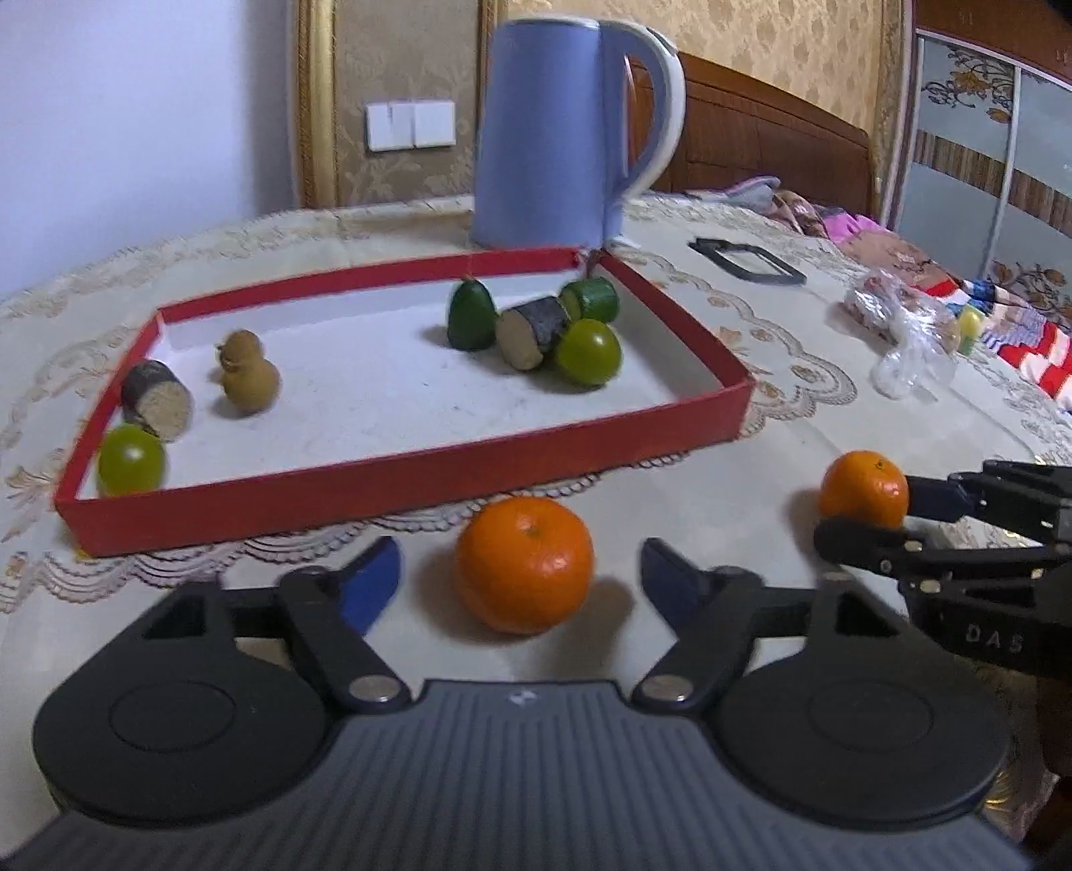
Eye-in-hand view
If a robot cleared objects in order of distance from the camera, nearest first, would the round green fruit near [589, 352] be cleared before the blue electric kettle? yes
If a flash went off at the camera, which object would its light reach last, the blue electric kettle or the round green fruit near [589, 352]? the blue electric kettle
